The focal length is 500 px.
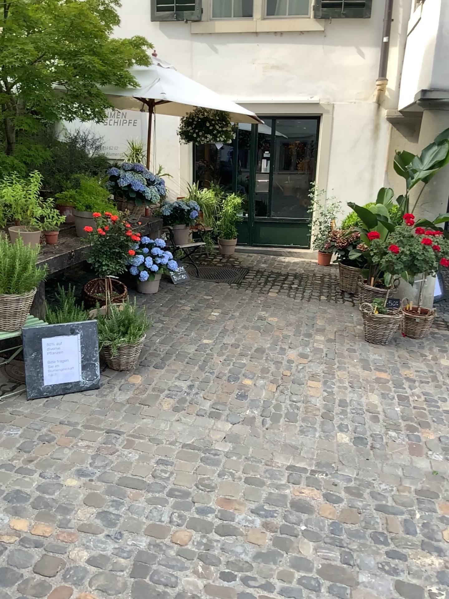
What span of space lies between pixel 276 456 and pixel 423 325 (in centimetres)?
260

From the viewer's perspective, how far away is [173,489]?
2.33 meters

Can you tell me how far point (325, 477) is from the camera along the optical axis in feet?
8.27

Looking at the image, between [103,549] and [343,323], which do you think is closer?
[103,549]

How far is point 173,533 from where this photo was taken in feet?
6.73

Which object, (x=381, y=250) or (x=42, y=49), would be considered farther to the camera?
(x=381, y=250)

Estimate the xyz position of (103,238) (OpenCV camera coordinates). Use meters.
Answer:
(-0.88, -0.40, 3.63)

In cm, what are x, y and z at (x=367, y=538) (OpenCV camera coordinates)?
(61, 104, 212)

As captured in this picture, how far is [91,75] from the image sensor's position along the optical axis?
3.68 meters

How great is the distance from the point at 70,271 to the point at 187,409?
5.05 ft

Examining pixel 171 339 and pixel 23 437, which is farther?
pixel 171 339

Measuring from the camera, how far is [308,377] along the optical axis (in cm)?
367

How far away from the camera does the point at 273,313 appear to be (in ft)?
16.2

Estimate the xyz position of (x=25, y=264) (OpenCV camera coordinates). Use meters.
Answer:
(-1.20, -0.17, 3.03)

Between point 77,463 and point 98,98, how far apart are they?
9.07 feet

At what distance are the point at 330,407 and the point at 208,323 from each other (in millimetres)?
1637

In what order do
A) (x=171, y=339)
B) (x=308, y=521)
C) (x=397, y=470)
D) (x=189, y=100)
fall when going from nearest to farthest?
1. (x=308, y=521)
2. (x=397, y=470)
3. (x=171, y=339)
4. (x=189, y=100)

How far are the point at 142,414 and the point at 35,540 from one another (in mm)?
1103

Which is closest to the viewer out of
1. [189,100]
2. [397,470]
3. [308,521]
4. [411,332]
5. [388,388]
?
[308,521]

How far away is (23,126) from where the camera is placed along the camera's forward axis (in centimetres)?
372

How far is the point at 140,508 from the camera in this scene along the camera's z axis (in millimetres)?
2184

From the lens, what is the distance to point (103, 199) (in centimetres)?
430

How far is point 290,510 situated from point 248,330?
7.62 feet
